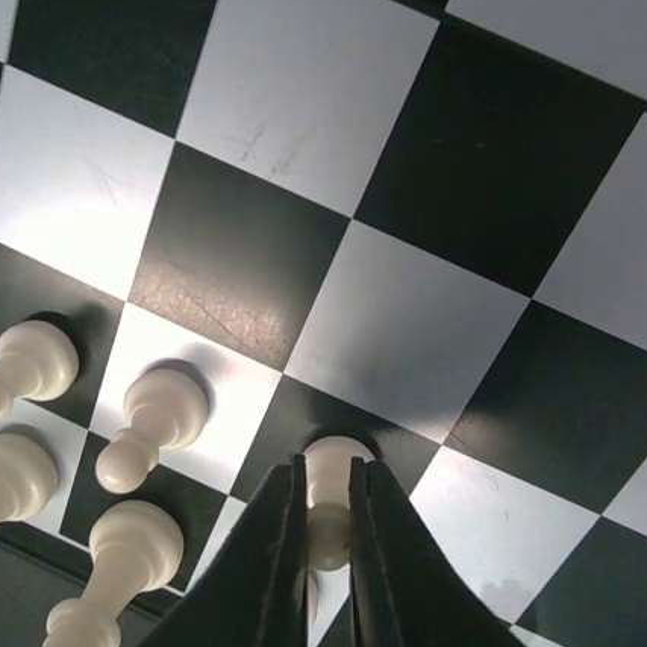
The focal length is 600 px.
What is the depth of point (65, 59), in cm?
9.5
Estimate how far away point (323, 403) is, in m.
0.108
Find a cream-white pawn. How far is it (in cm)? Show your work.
Position in the image: (167, 406)
Opposite edges: (97, 478), (195, 381)
Size in the image = sqrt((195 - 97)^2 + (478 - 381)^2) = 138 px
Physical size ≈ 2.4 cm
Distance from the camera = focal length * physical size / size in the image = 600 * 2.4 / 138 = 10.4 cm
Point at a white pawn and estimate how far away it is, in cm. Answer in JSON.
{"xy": [35, 359], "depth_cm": 10.8}
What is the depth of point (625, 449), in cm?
10.1
